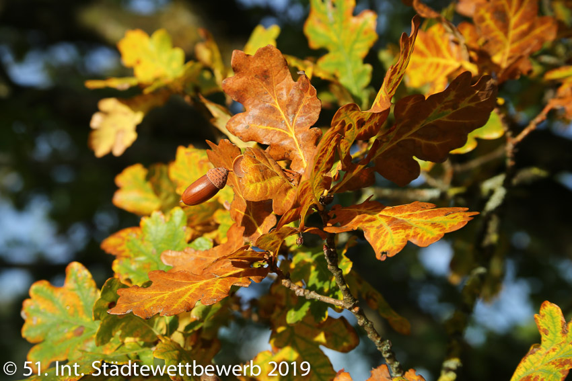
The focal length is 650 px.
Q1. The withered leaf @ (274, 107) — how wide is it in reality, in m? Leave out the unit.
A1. 0.046

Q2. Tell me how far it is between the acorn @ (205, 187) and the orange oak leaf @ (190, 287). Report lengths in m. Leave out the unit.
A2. 0.050

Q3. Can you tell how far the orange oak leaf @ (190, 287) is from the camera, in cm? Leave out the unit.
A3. 31.6

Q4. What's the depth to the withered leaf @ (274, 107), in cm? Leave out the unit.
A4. 32.5

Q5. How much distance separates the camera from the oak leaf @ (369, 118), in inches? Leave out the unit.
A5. 11.9

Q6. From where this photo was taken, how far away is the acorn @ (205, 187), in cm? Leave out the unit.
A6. 32.4

